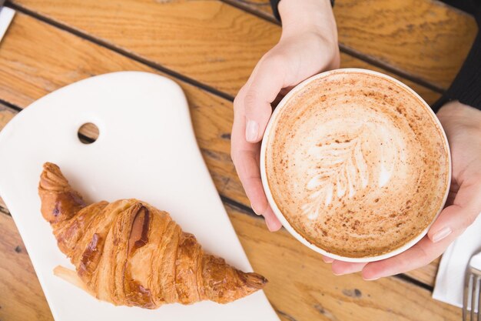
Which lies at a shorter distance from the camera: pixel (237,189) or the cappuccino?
cappuccino

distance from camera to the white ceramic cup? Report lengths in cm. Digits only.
36.9

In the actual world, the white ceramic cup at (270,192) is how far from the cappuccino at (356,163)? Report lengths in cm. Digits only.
5.6

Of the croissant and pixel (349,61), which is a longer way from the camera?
pixel (349,61)

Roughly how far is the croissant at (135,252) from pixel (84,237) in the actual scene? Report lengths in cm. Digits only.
3.8

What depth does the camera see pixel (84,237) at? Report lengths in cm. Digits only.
40.9

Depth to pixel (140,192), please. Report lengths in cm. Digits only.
44.8

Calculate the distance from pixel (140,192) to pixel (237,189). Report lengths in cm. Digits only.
7.1

